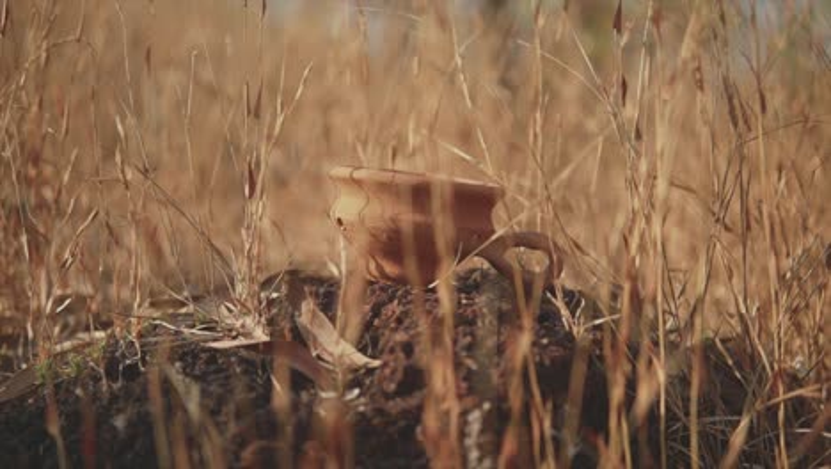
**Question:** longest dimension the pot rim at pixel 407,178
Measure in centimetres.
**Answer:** 9.1 cm

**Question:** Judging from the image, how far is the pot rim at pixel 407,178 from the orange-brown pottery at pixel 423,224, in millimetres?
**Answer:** 27 mm

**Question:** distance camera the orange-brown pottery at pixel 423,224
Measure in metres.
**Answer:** 0.746 m

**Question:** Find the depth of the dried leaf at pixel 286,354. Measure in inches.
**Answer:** 28.7 in

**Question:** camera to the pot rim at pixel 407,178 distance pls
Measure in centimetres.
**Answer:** 73.7 cm

